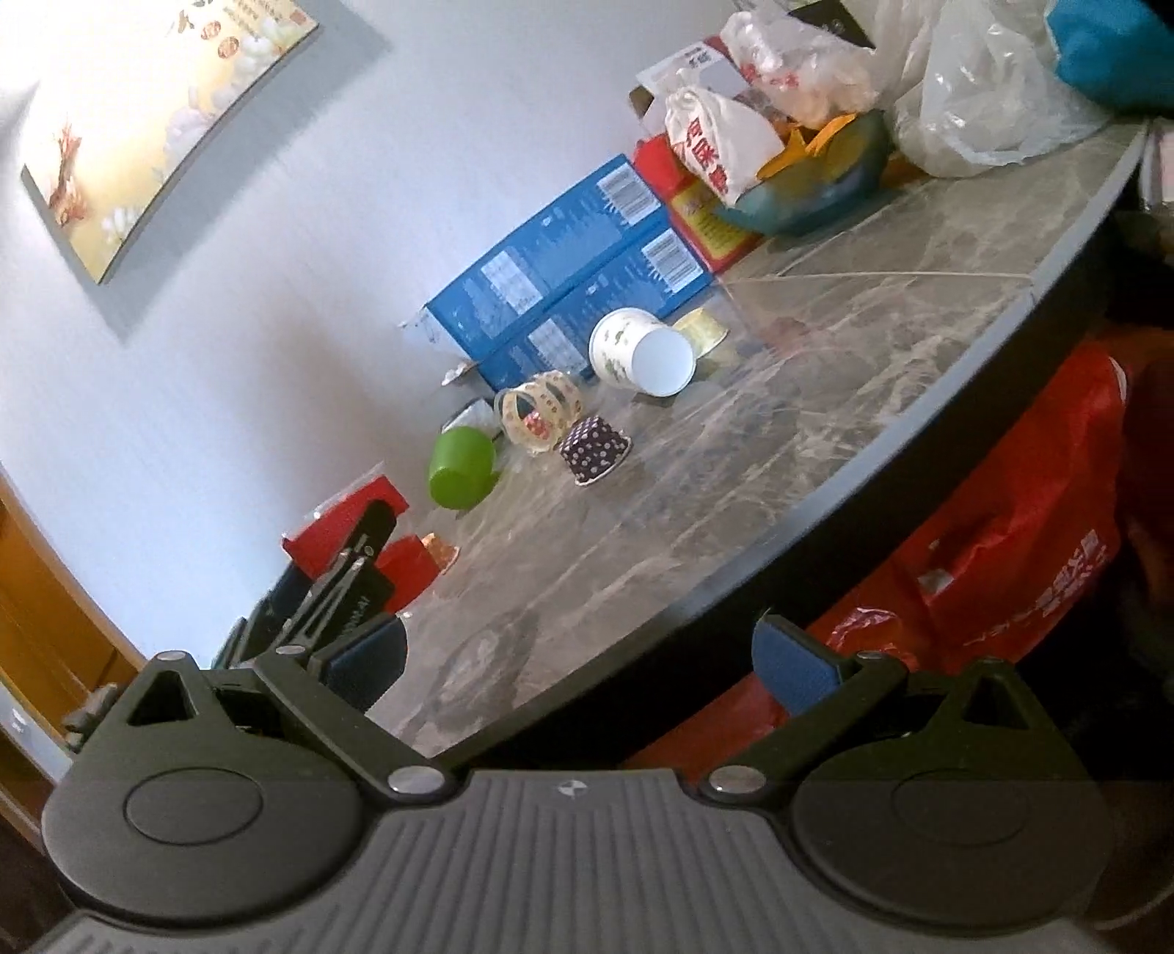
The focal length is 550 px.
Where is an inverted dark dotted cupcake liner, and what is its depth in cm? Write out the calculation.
Position in the image: (594, 458)
Edge pixels: (567, 467), (615, 430)
Size in pixels = sqrt((615 - 567)^2 + (467 - 430)^2) = 61 px
Real size ≈ 4.1 cm
Depth = focal length * real size / size in pixels = 550 * 4.1 / 61 = 37.0 cm
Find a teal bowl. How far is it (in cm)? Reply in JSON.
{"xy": [807, 197], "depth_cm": 44.0}
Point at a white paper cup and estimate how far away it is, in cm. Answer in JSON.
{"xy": [642, 357], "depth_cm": 37.8}
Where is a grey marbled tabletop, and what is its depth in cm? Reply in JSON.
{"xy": [734, 478], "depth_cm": 24.7}
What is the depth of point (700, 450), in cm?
29.4
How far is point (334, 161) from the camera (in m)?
0.76
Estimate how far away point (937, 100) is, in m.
0.28
